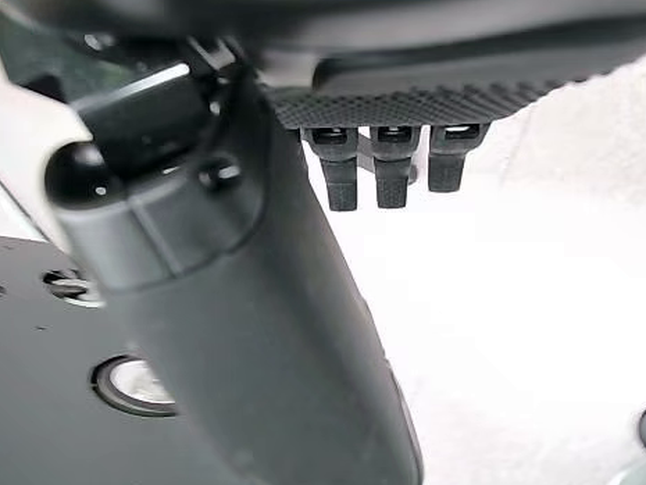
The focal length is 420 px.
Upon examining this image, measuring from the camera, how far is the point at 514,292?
0.491 m

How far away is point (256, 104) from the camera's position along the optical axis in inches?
2.43

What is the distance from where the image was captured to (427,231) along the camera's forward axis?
1.859 feet

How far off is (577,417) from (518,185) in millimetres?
266

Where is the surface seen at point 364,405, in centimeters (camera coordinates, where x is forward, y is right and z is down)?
(7.8, 0.8, 3.0)

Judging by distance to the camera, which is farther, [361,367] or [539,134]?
[539,134]

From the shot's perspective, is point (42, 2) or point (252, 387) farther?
point (252, 387)

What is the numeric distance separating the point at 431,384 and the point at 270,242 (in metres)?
0.530

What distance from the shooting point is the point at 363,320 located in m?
0.080

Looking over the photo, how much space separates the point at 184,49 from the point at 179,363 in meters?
0.044

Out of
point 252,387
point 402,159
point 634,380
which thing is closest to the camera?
point 252,387

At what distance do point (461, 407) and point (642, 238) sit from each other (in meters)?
0.274

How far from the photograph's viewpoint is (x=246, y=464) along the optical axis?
79 millimetres

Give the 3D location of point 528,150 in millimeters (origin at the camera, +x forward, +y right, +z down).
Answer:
(499, 247, -110)

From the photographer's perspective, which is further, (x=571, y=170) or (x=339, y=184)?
(x=571, y=170)

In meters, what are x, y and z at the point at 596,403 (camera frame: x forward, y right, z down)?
(0.434, 0.289, 0.169)

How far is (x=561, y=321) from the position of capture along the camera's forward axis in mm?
460

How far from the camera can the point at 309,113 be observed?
0.088 meters

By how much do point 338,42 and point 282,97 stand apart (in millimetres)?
25

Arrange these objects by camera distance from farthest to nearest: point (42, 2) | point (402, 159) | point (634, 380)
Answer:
1. point (634, 380)
2. point (402, 159)
3. point (42, 2)

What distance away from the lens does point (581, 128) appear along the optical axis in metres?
0.467

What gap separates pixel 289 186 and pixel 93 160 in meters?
0.027

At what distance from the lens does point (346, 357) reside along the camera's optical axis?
7.4cm
